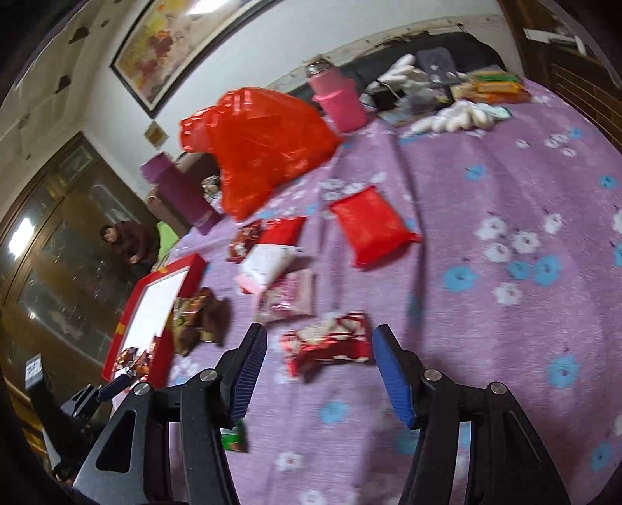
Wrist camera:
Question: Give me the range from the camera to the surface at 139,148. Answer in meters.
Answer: It's 2.009 meters away.

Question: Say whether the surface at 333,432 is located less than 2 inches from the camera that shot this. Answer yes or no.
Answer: No.

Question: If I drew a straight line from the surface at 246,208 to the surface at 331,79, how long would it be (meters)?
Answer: Straight line: 0.300 meters.

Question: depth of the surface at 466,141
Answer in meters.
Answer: Its depth is about 0.232 meters.

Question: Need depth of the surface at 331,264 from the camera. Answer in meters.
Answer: Around 0.234 meters.

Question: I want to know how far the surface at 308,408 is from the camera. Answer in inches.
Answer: Maybe 6.0 inches.

